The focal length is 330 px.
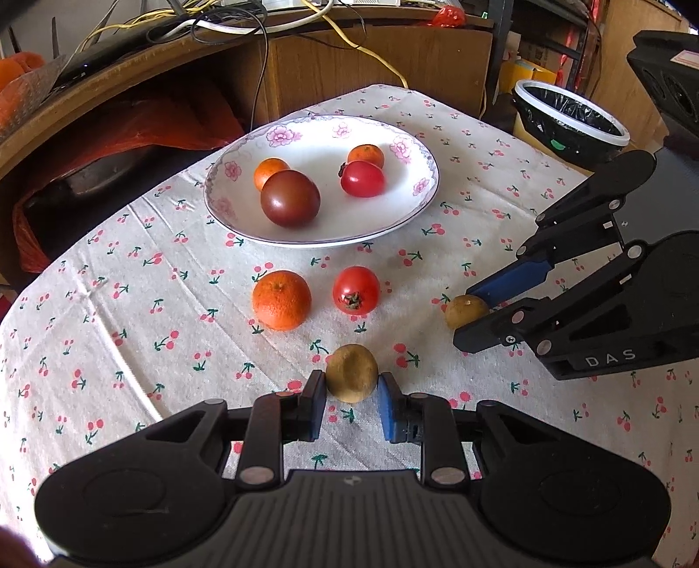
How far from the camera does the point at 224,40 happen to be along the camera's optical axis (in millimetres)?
217

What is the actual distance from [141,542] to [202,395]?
0.14 metres

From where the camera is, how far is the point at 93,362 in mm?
169

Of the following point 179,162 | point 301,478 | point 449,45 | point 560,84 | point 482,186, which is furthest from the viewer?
point 560,84

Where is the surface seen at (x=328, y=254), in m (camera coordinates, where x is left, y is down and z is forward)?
(0.016, -0.034, 0.226)

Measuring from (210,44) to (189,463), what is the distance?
1.075ft

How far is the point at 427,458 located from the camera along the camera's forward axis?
0.07m

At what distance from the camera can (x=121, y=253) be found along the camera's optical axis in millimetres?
223

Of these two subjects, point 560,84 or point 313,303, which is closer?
point 313,303

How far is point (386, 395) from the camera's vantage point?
127 millimetres

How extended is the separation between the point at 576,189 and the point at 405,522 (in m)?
0.19

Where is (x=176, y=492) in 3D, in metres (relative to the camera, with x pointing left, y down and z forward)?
(0.033, 0.036, 0.048)

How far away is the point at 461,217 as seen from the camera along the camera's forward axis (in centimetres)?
24.8

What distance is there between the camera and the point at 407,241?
23.3 centimetres

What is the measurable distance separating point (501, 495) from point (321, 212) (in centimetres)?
22.5

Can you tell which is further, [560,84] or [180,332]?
[560,84]

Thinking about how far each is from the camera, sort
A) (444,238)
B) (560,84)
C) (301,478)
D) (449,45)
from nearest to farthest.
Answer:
(301,478), (444,238), (449,45), (560,84)

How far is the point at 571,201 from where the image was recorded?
0.15m

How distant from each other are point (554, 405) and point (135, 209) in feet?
1.19

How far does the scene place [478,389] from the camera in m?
0.17

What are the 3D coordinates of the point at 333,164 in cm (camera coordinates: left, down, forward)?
(1.5, -12.6, 27.8)

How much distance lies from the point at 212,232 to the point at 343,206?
106mm

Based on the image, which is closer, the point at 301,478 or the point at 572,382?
the point at 301,478
